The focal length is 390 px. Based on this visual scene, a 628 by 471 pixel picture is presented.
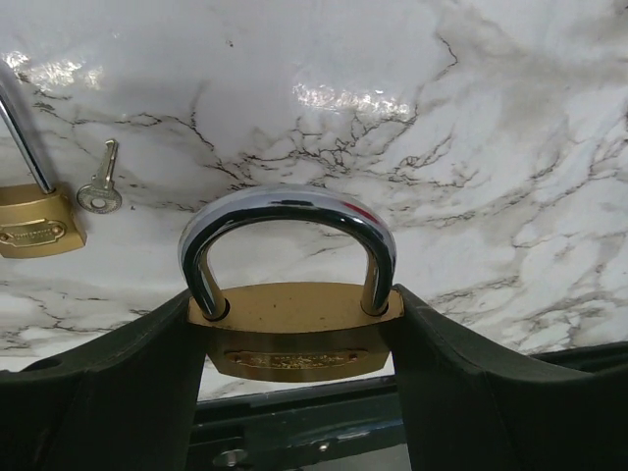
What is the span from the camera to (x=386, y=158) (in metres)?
0.182

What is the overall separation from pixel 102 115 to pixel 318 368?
0.117 m

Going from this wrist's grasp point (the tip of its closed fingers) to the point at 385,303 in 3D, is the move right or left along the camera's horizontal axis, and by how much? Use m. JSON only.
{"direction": "right", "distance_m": 0.027}

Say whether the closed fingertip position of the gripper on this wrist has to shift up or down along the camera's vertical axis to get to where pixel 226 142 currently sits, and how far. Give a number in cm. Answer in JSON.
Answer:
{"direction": "up", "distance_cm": 5.8}

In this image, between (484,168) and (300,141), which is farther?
(484,168)

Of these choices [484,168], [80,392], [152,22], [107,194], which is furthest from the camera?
[484,168]

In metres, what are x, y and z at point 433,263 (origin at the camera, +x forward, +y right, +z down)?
(0.246, 0.075, 0.015)

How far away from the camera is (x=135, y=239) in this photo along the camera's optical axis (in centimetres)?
17.3

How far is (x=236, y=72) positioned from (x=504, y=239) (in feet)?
0.652

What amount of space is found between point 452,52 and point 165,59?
0.367 ft

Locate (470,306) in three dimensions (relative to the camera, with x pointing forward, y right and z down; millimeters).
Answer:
(295, 119, 51)

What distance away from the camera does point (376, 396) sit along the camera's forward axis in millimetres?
358

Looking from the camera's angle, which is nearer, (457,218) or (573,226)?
(457,218)

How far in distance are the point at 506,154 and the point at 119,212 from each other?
192 mm

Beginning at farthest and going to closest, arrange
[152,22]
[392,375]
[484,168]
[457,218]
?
1. [392,375]
2. [457,218]
3. [484,168]
4. [152,22]

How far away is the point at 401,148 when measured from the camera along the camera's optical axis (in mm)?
181

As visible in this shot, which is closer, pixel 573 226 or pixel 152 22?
pixel 152 22

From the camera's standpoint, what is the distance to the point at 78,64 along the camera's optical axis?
4.87 inches

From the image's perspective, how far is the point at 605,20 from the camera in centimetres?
16.6

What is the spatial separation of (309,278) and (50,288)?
129 millimetres

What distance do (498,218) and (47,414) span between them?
238 mm

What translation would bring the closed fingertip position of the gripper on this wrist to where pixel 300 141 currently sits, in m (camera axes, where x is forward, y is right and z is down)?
(0.015, 0.000, -0.061)

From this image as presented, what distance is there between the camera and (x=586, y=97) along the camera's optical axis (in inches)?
7.53

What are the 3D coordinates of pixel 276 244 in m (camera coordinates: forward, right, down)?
(0.199, -0.021, 0.002)

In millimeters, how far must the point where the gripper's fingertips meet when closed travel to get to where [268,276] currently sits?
66

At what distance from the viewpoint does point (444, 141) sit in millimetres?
185

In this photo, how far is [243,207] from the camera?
0.085 meters
